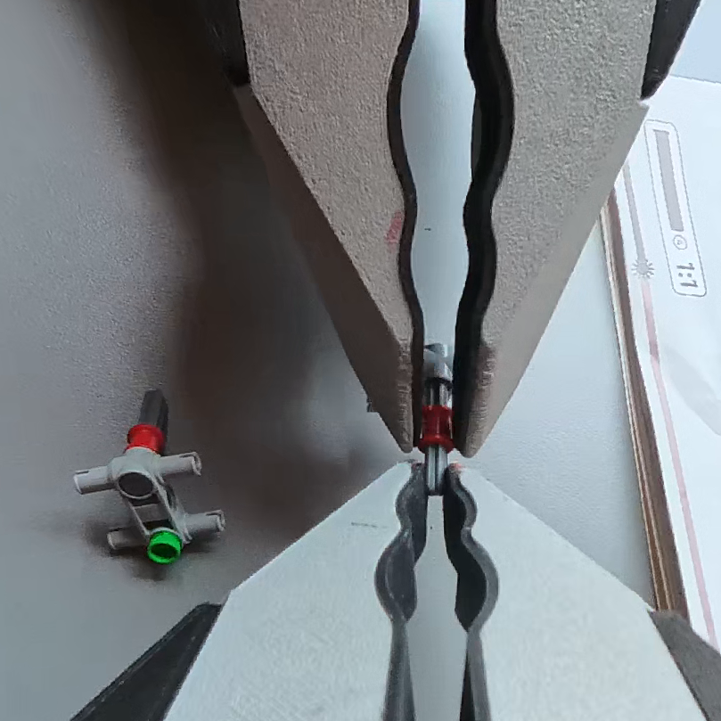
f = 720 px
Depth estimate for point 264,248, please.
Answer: 193 mm.
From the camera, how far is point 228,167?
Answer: 201 mm.
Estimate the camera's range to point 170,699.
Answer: 77 mm.
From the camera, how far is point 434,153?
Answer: 213 mm.
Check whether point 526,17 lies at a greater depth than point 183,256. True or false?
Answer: False.
